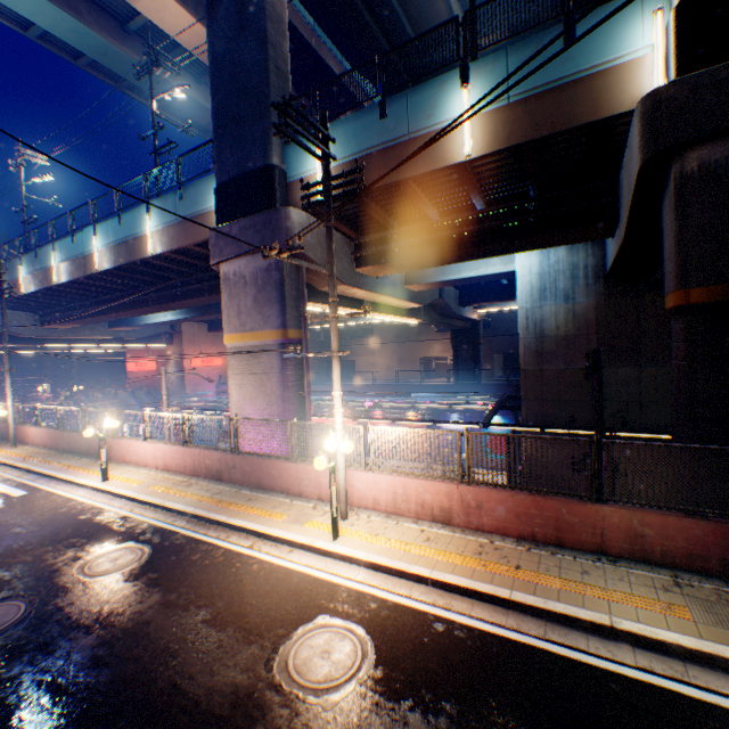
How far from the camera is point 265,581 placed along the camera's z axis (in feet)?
23.1

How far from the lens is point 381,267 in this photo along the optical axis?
15.8 metres

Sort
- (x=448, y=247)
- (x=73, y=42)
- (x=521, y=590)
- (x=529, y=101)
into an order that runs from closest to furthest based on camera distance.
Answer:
1. (x=521, y=590)
2. (x=529, y=101)
3. (x=448, y=247)
4. (x=73, y=42)

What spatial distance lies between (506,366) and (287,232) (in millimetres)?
50242

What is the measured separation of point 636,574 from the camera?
6.38 m

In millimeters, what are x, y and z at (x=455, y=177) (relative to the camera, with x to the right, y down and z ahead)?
(2867, -5932, 11539)

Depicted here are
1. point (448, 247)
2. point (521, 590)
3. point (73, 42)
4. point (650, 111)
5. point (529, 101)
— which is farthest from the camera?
point (73, 42)

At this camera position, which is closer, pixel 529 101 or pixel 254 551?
pixel 254 551

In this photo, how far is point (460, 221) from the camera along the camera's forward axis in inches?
538

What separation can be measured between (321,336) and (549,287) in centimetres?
5070

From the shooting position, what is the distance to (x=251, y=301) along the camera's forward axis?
13.4 m

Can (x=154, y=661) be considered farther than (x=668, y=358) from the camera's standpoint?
No

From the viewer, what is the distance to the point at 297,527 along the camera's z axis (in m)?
8.74

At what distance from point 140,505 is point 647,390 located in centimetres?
1959

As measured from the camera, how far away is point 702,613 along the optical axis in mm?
5410

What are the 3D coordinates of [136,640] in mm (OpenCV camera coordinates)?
(-3566, 4313, 5691)

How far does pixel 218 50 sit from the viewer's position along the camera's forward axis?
45.0 feet

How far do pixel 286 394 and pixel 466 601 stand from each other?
869 centimetres

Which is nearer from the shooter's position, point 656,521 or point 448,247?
point 656,521

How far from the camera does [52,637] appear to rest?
5848 mm

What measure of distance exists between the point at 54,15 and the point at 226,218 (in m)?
18.3

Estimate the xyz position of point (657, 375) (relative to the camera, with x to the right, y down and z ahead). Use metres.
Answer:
(12.28, 0.45, 15.26)

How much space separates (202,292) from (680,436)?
71.3 feet
